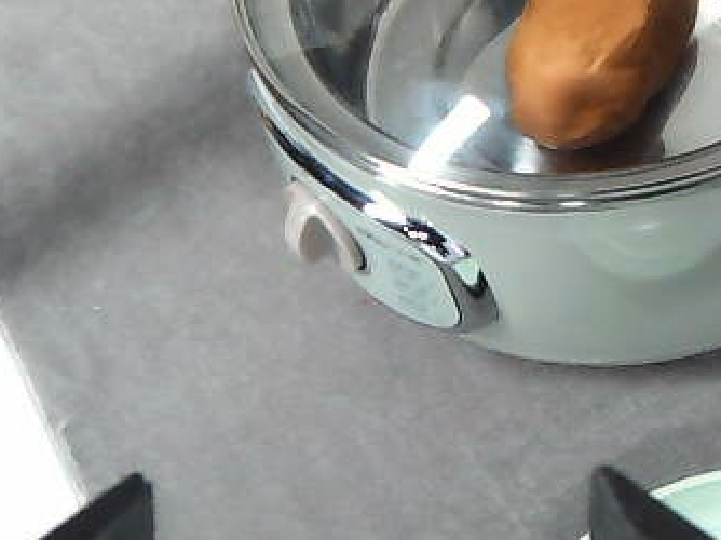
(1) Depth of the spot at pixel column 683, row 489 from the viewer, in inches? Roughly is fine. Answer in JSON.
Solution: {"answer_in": 13}
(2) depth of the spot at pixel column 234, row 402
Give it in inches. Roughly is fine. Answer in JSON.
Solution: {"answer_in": 16}
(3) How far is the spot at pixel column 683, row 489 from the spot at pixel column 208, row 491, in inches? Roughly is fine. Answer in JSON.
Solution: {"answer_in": 7}
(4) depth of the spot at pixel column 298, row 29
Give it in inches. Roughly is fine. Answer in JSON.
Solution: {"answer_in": 14}
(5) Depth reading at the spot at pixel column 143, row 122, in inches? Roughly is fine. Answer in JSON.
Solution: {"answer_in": 20}
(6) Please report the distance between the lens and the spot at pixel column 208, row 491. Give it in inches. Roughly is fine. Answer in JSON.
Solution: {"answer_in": 16}
